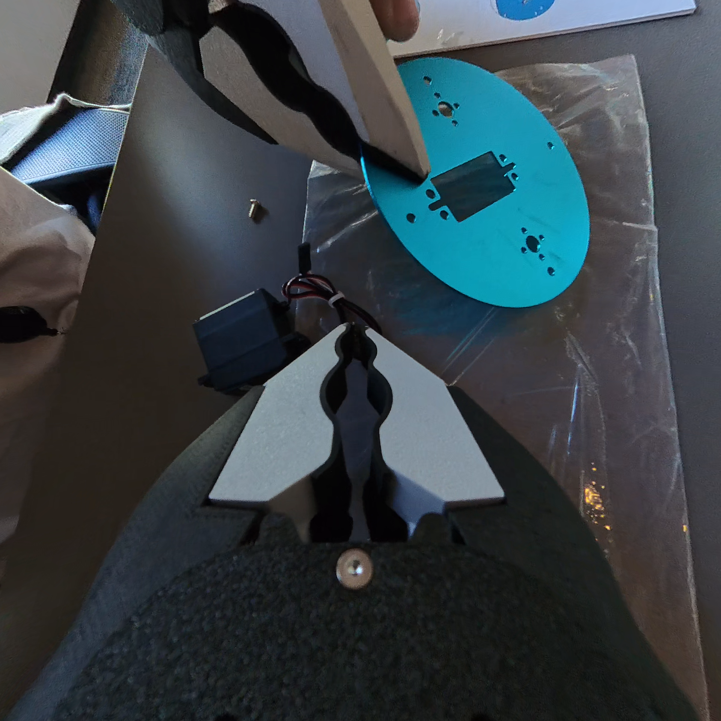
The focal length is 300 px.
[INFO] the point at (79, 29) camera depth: 1.30 metres
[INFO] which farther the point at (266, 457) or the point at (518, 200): The point at (518, 200)
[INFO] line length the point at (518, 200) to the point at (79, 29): 2.20 metres
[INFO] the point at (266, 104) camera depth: 0.12 metres
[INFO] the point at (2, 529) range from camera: 0.23 metres
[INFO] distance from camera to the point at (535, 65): 0.17 metres
